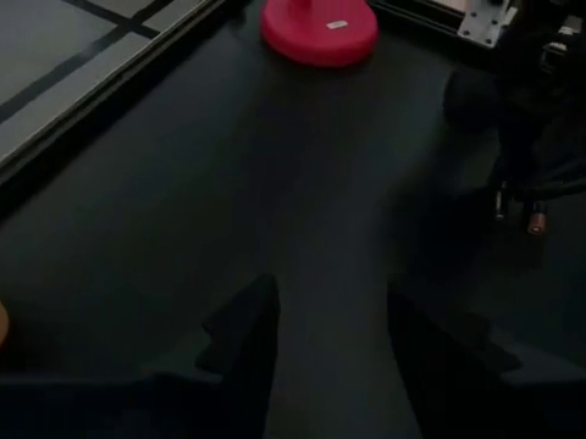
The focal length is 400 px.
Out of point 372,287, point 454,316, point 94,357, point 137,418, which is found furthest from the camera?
point 372,287

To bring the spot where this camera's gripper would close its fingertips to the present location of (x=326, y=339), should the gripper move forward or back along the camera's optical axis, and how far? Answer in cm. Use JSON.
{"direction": "forward", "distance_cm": 18.7}

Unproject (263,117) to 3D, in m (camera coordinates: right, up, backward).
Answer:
(-0.031, 0.107, -0.416)

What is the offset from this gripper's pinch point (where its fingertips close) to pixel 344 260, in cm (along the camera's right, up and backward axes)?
(3.4, -1.5, -22.7)

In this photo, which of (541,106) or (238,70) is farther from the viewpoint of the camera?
(238,70)

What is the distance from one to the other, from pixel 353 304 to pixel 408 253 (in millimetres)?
74

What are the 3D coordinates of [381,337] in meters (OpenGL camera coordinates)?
(0.068, -0.091, -0.303)

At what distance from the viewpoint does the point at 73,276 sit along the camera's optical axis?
0.977 ft

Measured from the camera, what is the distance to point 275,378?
0.908ft

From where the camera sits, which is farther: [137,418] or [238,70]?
[238,70]

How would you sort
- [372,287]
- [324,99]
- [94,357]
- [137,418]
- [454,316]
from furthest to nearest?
[324,99] > [372,287] > [94,357] > [454,316] > [137,418]

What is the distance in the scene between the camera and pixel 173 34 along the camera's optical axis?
1.489 ft

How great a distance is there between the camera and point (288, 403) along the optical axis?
0.881 feet

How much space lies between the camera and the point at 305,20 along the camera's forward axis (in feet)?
1.562

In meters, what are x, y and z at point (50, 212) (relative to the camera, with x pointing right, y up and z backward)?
(-0.200, 0.006, -0.324)

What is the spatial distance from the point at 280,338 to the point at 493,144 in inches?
12.80

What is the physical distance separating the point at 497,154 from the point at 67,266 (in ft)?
1.418

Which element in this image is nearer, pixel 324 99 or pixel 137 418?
pixel 137 418

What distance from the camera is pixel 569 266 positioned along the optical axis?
1.194 ft

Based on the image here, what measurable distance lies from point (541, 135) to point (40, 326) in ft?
1.318

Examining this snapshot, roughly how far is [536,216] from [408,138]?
0.147 meters

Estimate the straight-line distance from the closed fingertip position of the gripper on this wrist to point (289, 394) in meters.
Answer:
0.192

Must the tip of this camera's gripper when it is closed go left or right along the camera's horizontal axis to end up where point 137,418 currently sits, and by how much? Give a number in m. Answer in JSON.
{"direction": "left", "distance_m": 0.024}

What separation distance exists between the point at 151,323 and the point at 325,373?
0.131 metres

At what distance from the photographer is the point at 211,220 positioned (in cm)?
34.1

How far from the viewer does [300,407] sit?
10.56 inches

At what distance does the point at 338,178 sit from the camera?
1.262ft
